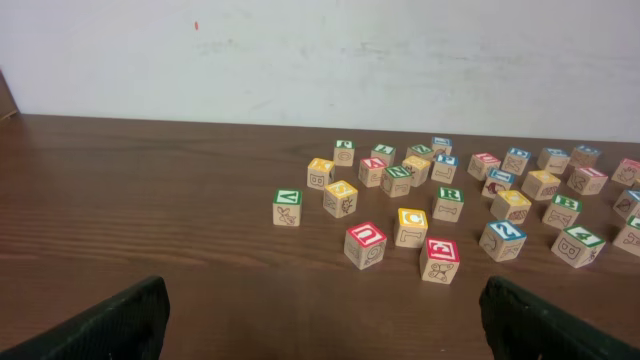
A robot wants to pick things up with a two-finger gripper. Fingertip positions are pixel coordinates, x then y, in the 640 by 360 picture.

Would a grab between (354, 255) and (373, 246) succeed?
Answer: No

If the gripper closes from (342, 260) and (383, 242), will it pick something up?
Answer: Yes

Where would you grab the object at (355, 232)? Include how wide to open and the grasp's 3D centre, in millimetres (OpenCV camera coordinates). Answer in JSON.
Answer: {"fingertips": [[343, 229], [387, 277]], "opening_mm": 77, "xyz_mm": [43, 73, 335]}

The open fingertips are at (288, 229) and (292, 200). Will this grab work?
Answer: Yes

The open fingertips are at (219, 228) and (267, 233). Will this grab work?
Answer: No

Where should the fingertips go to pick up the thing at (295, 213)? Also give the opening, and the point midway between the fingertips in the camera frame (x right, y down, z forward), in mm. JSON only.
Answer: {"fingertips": [[265, 212], [310, 215]], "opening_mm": 52, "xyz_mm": [-40, 39, 381]}

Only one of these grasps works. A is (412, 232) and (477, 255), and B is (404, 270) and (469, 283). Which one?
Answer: B

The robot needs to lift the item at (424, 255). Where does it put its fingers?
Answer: [[409, 263], [462, 269]]

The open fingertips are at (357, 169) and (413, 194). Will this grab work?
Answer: Yes

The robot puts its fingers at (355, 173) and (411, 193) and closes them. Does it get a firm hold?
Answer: Yes

